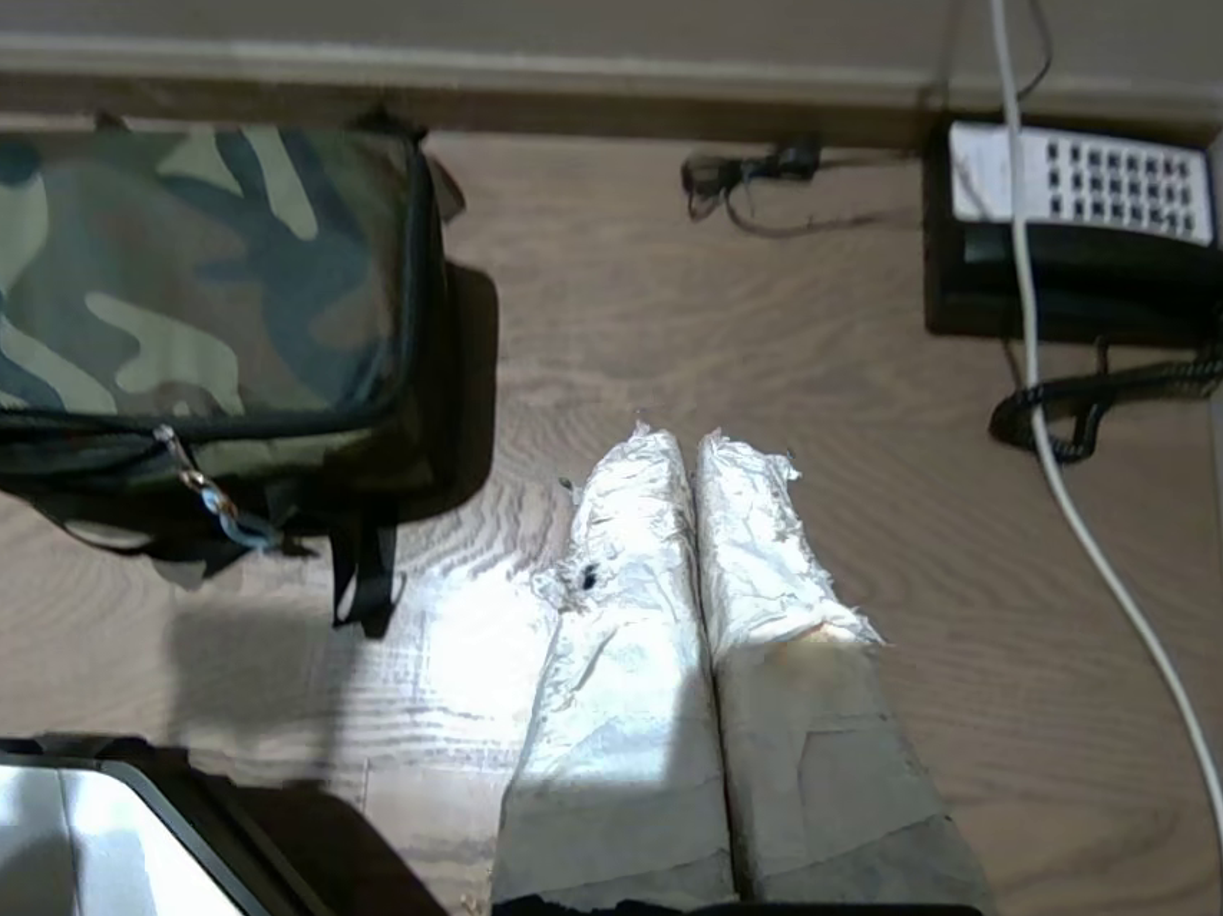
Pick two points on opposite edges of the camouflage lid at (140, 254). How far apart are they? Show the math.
Real size: about 17.1 cm
Edge pixels: (140, 132), (140, 417)
Apparent size = 417 - 132 = 285 px
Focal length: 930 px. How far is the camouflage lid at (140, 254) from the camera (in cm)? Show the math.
Depth = focal length * real size / apparent size = 930 * 17.1 / 285 = 55.8 cm
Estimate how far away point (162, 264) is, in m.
0.53
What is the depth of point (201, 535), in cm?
64.6
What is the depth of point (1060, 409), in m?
0.67
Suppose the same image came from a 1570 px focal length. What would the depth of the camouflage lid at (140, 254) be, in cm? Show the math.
Depth = focal length * real size / apparent size = 1570 * 17.1 / 285 = 94.2 cm
